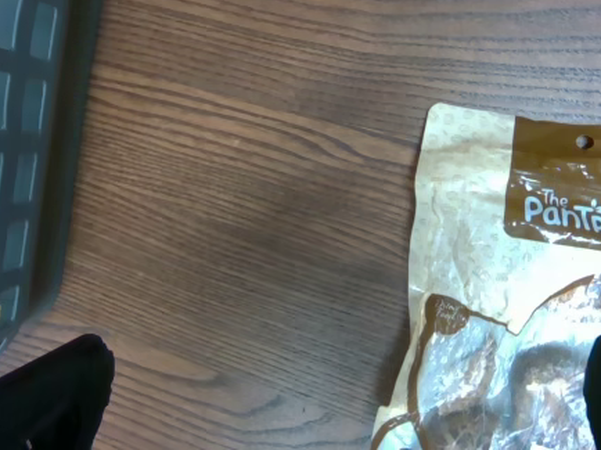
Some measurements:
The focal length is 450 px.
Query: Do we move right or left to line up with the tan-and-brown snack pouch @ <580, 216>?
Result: right
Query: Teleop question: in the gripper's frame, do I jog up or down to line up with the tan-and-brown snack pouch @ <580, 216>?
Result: down
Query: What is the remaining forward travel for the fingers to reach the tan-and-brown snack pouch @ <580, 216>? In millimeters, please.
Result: 114
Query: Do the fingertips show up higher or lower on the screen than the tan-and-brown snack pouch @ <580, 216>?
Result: lower
